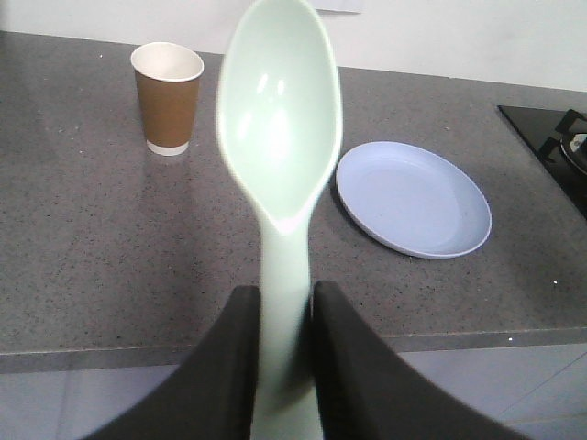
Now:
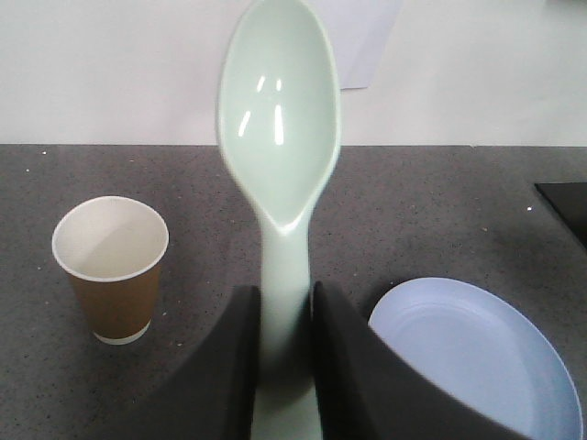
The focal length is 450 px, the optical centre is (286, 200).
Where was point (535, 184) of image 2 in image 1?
[498, 106]
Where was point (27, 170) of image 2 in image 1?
[101, 55]
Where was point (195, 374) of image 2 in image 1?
on the gripper
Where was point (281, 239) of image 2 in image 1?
moved
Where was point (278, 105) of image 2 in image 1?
moved
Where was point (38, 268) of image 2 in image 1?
[110, 109]
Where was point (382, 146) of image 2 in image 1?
[373, 70]
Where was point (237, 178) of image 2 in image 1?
moved
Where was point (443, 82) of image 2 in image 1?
[423, 15]
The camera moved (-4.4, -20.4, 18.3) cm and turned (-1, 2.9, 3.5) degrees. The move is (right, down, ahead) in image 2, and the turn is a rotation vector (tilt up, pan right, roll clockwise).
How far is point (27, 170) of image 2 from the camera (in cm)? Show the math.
Match in image 1: (101, 55)
Lens distortion: small
Without the rotation = (101, 55) rotated by (1, -2.9, -3.5) degrees = (64, 55)
Disparity in y = 55 - 170 = -115 px
Pixels from centre = 55 - 200 = -145 px
Depth = (focal length · move down - pixels from centre · move ahead) / disparity = (450 · (-20.4) - (-145) · 18.3) / (-115) = (-9180 - (-2653.5)) / (-115) = -6526.5 / (-115) = 56.8 cm
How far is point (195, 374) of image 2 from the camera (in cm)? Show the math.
Match in image 1: it moves with the camera, so can't triangulate
Estimated depth ≈ 7.5 cm
